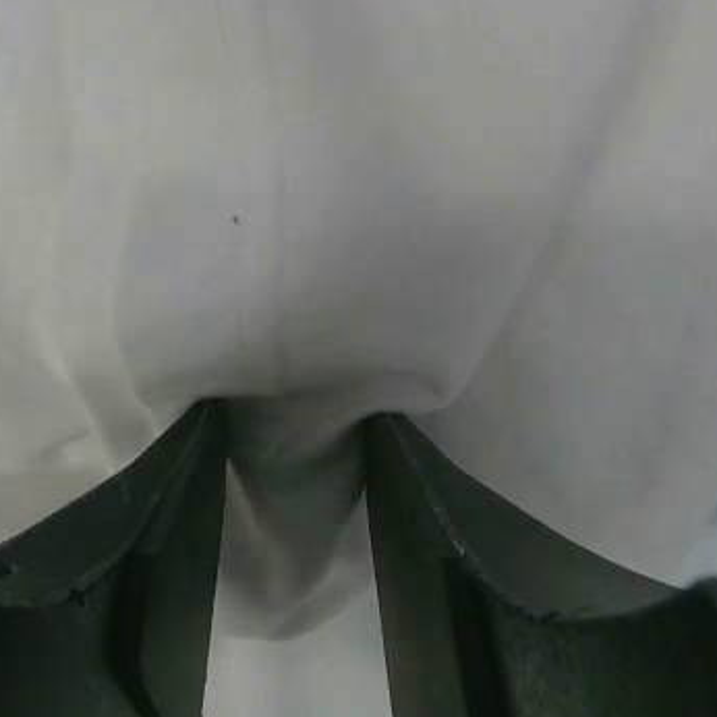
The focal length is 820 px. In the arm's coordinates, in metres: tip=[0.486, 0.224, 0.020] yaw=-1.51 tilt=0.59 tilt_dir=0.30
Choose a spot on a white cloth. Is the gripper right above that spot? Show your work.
White cloth: pixel (46, 127)
Going straight down, the gripper lands at: (293, 417)
Error right in the picture: about -0.042 m
Error up in the picture: about 0.052 m
Picture right, in the arm's axes = (cos(yaw), sin(yaw)) = (cos(-1.51), sin(-1.51)) = (0.061, -0.998)
Picture up, in the arm's axes = (-sin(yaw), cos(yaw)) = (0.998, 0.061)
Move = error right * picture right + error up * picture up = -0.042 * (0.061, -0.998) + 0.052 * (0.998, 0.061) = (0.049, 0.045) m
Target = tip + move = (0.486, 0.224) + (0.049, 0.045) = (0.535, 0.269) m
Length of the move = sqrt(0.049^2 + 0.045^2) = 0.067 m
Lined up (within 0.02 m)? 0.067 >= 0.02, so no
